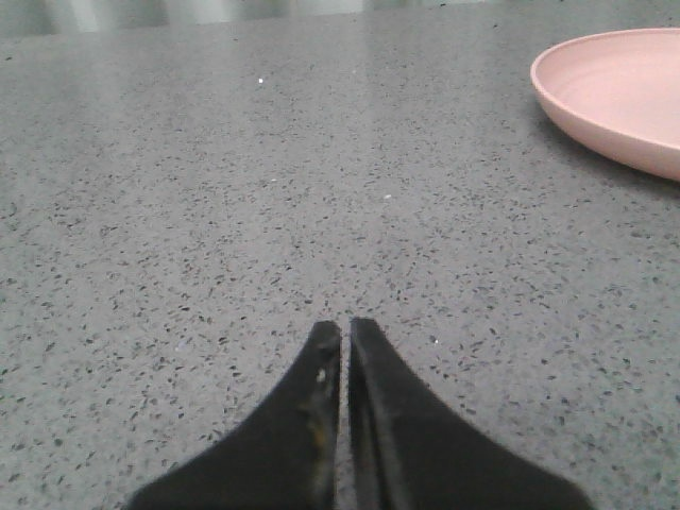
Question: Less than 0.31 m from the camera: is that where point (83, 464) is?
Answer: yep

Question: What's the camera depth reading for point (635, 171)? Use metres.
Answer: 0.261 m

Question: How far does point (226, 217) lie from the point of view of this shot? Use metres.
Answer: 0.248 m

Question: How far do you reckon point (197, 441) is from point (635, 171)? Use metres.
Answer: 0.234 m

